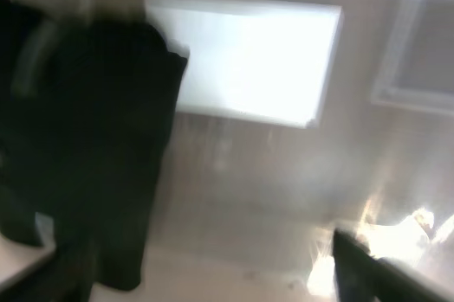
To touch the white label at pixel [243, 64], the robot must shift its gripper 27 mm right, 43 mm up and 117 mm forward.
